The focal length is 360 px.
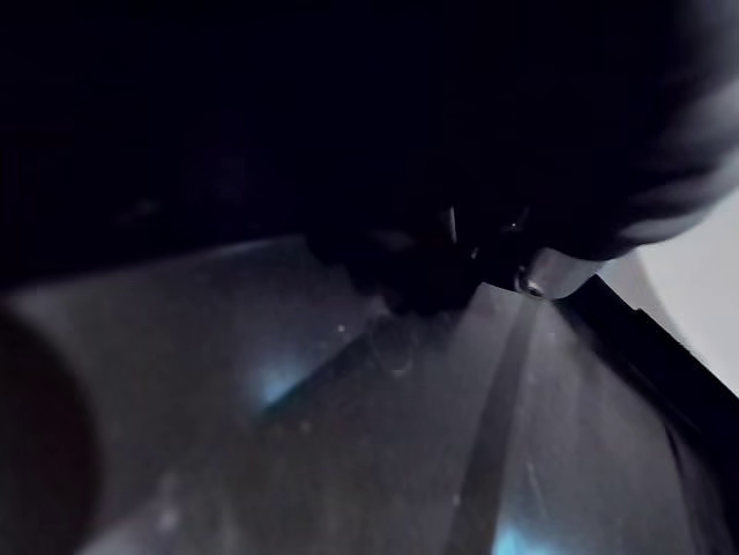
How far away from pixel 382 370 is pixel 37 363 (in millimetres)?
57

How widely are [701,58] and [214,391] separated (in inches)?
3.36

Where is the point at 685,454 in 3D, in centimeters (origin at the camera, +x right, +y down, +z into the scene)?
(11.8, 6.0, 13.9)

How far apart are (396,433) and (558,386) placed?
0.228 feet

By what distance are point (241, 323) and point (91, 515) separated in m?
0.034

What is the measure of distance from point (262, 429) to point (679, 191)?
0.279ft

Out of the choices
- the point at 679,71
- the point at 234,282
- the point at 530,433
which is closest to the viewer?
the point at 679,71

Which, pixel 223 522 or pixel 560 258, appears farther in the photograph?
pixel 560 258

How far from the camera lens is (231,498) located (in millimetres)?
53

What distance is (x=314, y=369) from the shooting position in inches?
2.83

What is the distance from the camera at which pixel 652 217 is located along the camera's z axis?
71 millimetres

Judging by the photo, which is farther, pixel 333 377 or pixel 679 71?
pixel 333 377

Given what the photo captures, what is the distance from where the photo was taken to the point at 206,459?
0.055 metres

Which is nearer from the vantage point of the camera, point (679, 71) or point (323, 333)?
point (679, 71)

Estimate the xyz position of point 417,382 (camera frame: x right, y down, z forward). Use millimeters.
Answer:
(9, 19, 84)

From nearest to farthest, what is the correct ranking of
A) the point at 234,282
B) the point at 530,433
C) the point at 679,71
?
the point at 679,71 < the point at 234,282 < the point at 530,433

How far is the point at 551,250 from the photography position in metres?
0.088

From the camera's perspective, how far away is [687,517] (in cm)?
11.4

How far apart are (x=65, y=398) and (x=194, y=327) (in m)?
0.020

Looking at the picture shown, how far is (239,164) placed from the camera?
0.076 metres

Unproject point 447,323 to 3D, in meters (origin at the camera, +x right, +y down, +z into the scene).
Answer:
(0.020, 0.007, 0.101)

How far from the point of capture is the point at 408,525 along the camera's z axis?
0.215 ft

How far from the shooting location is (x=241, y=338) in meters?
0.067
